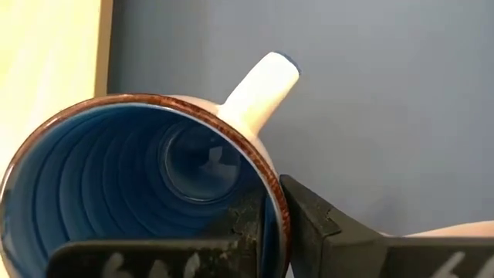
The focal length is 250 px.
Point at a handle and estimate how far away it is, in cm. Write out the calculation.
Position in the image: (252, 101)
Endpoints: (243, 79), (278, 105)
Size in pixels = sqrt((278 - 243)^2 + (105 - 79)^2) = 44 px
True size: about 1.6 cm
Distance from the camera = focal length * true size / size in pixels = 250 * 1.6 / 44 = 9.1 cm
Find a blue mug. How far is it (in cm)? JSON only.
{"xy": [137, 163], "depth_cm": 12.3}
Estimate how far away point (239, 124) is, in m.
0.089
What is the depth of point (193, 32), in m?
0.195
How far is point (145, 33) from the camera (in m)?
0.196
